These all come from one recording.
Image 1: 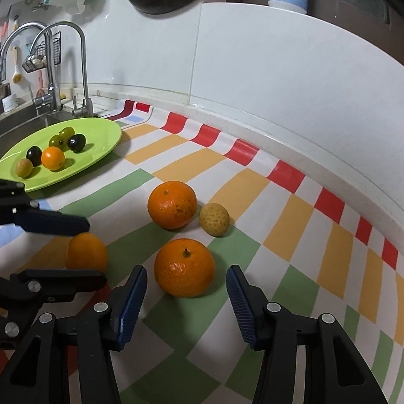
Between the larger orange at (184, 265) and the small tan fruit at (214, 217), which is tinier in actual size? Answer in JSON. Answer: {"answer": "small tan fruit"}
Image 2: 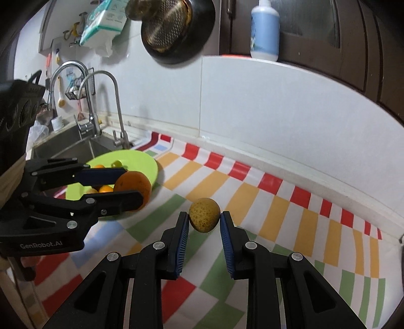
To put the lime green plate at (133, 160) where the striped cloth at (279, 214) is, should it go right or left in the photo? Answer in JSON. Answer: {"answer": "right"}
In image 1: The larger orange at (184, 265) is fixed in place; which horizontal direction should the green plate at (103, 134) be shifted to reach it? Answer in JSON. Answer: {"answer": "right"}
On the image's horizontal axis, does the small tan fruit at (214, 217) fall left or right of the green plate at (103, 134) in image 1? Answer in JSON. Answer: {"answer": "right"}
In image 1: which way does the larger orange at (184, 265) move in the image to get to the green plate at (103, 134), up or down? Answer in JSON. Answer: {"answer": "up"}
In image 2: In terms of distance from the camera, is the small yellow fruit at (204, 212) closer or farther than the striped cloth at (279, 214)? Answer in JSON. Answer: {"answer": "closer"}
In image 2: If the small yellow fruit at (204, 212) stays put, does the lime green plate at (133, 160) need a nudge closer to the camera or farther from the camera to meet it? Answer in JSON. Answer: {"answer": "closer"}
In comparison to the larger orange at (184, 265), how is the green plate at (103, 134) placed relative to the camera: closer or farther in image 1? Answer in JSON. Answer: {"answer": "farther"}
